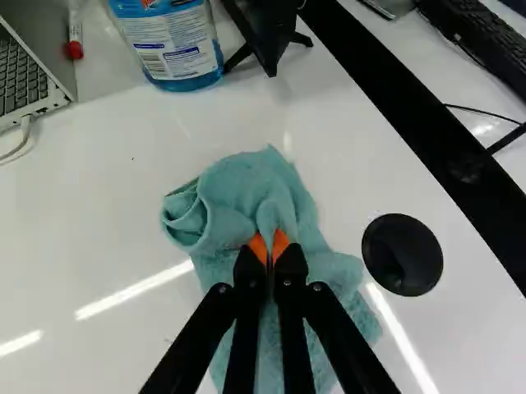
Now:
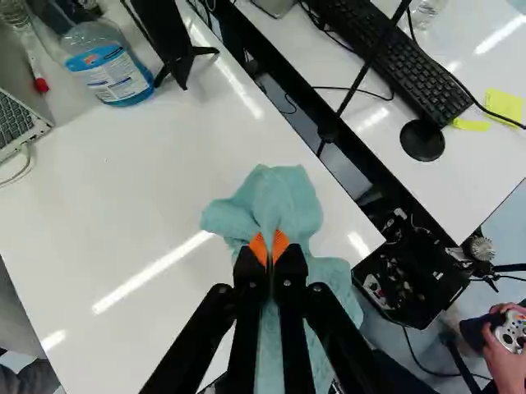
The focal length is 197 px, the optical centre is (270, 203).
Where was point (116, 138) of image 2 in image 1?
[155, 129]
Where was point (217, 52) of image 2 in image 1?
[310, 46]
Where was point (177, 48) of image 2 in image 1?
[284, 9]
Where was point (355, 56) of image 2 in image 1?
[497, 79]
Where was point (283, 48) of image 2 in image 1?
[399, 51]
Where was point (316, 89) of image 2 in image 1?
[448, 107]
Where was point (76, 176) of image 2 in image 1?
[83, 172]
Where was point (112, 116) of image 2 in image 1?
[156, 101]
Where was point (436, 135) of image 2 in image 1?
out of view
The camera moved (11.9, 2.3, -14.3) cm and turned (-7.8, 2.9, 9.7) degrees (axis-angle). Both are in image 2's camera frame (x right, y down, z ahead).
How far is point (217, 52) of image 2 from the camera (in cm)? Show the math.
Match in image 1: (310, 46)
Lens distortion: small
With the camera's turn undone = (310, 46) rotated by (7.8, -2.9, -9.7) degrees = (272, -7)
Shift in y = -7 - 52 = -59 px
Pixels from centre = -7 - 203 = -210 px
Depth = (focal length * move down - pixels from centre * move ahead) / shift = (197 * 2.3 - (-210) * (-14.3)) / (-59) = (453.1 - 3003) / (-59) = -2549.9 / (-59) = 43.2 cm
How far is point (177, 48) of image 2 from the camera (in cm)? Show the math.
Match in image 1: (284, 9)
Lens distortion: small
With the camera's turn undone = (284, 9) rotated by (7.8, -2.9, -9.7) degrees = (235, -51)
Shift in y = -51 - 48 = -99 px
Pixels from centre = -51 - 203 = -254 px
Depth = (focal length * move down - pixels from centre * move ahead) / shift = (197 * 2.3 - (-254) * (-14.3)) / (-99) = (453.1 - 3632.2) / (-99) = -3179.1 / (-99) = 32.1 cm
